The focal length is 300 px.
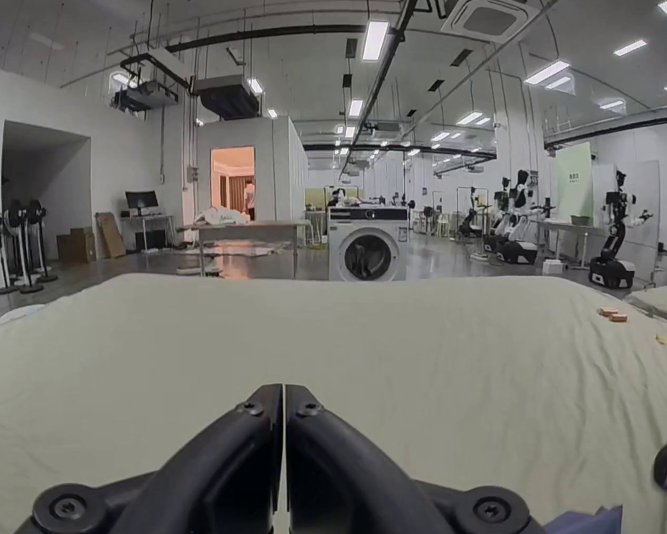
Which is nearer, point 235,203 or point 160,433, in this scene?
point 160,433

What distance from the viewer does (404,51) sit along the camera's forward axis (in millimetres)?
6587

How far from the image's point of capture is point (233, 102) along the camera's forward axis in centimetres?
536.8

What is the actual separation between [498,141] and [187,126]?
7.50 metres

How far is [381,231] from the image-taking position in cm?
213.8

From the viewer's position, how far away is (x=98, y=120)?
3.86 meters

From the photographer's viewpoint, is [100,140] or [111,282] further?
[100,140]

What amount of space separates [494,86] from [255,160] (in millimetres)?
6346

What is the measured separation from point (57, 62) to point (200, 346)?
9154 millimetres

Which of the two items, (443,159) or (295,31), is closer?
(295,31)

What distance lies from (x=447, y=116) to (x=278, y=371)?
376.41 inches

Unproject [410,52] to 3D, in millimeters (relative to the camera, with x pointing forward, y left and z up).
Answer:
(6619, -2311, 5701)

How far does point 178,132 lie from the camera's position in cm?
566.0

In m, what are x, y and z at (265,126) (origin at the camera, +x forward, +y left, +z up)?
(6.437, 1.534, 3.349)

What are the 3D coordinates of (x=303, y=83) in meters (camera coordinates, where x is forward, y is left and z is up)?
(8.194, 0.765, 5.739)

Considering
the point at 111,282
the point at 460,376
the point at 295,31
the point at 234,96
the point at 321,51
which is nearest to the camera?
the point at 460,376

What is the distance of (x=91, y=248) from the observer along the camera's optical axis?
404.5 cm

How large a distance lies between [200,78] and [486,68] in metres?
7.08

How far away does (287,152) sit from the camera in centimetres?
658.3

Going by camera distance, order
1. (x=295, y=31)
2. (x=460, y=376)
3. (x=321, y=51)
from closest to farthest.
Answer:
(x=460, y=376) < (x=295, y=31) < (x=321, y=51)

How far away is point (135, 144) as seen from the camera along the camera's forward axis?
5061mm

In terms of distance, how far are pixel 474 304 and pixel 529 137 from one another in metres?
7.37

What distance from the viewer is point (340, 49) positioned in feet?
21.89
